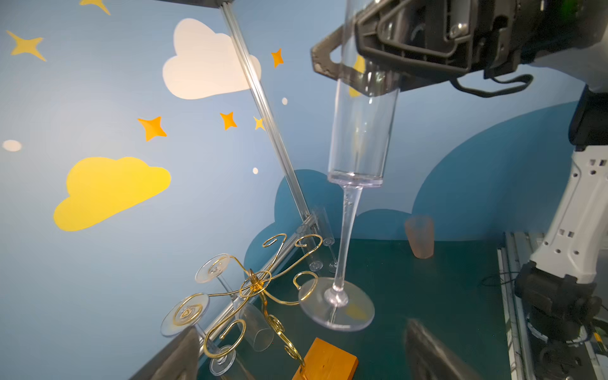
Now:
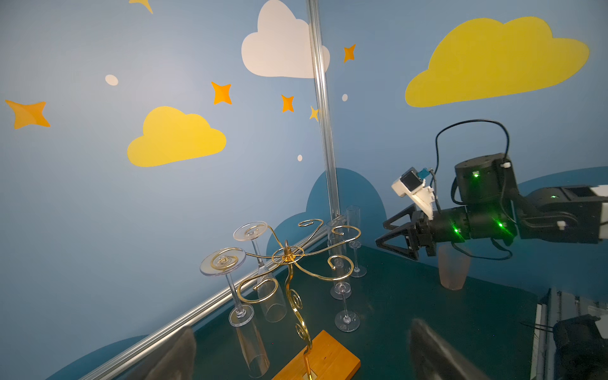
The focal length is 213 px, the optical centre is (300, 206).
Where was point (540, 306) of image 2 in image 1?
[500, 251]
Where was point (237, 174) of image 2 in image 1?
[192, 207]
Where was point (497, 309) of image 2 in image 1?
[465, 263]
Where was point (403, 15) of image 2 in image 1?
[319, 13]
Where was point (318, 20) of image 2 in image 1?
[239, 31]
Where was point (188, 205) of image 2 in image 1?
[144, 255]
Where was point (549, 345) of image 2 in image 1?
[512, 283]
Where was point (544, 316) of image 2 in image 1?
[505, 261]
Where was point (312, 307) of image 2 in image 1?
[301, 316]
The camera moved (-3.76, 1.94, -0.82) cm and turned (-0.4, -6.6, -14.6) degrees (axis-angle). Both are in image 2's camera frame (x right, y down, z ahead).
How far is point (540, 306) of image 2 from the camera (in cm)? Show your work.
Same point in image 1: (500, 251)
Lens distortion: small, but non-square pixels can throw off triangulation
Estimated depth ≈ 55.3 cm
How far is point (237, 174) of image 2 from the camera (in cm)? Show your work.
Same point in image 1: (192, 207)
Lens distortion: small
Without the rotation = (192, 207) rotated by (0.4, 6.6, 14.6) degrees = (224, 183)
Disparity in x = 224 - 237 = -13 px
Pixels from centre = 224 - 300 = -76 px
Depth = (focal length · move right - pixels from centre · move ahead) / disparity = (213 · (-3.76) - (-76) · (-0.82)) / (-13) = (-800.88 - 62.32) / (-13) = -863.2 / (-13) = 66.4 cm
